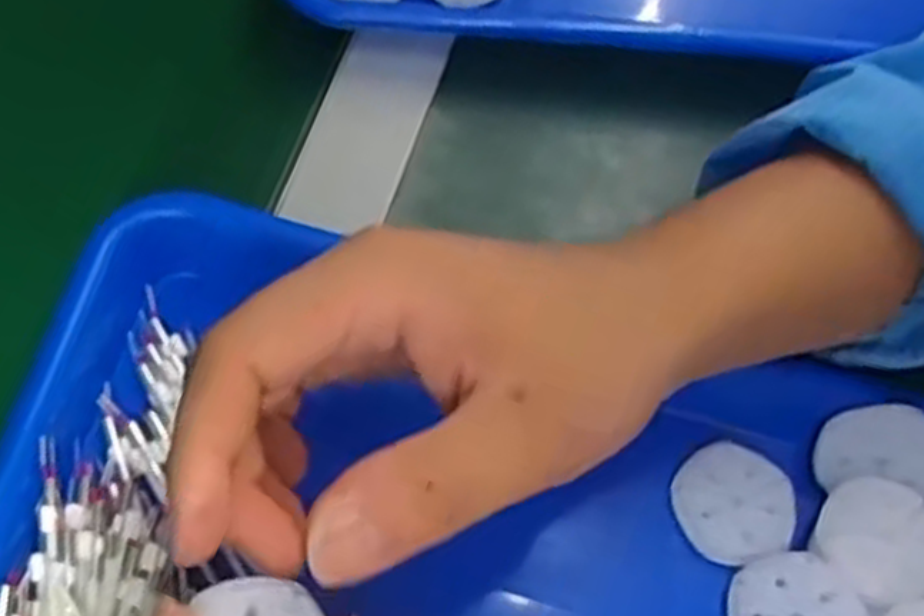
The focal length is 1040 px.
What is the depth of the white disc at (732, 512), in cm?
33.7
